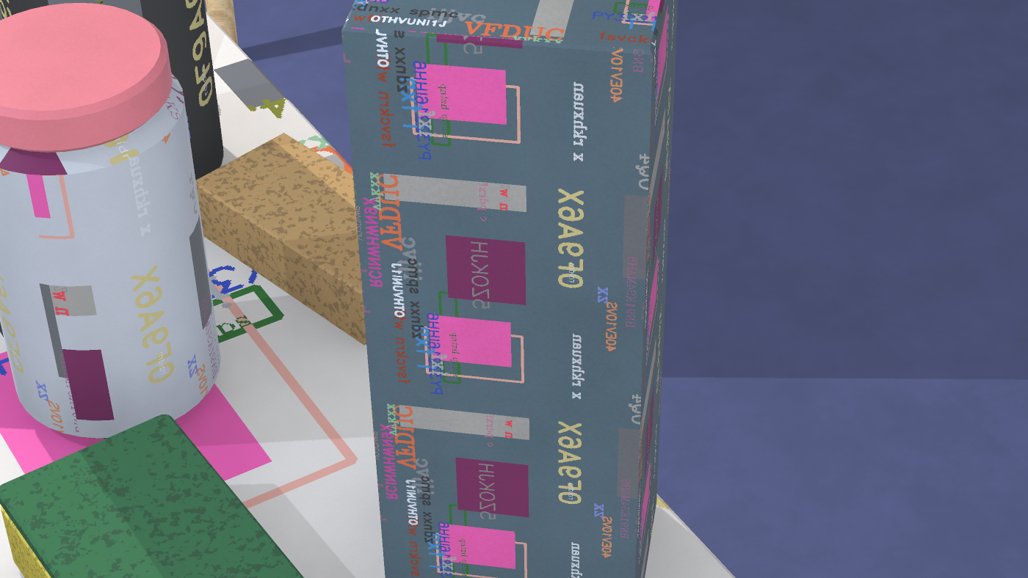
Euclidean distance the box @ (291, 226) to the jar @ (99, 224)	12 centimetres
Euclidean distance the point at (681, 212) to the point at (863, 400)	30 centimetres
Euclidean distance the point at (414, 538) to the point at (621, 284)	12 centimetres
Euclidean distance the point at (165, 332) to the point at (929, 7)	167 centimetres
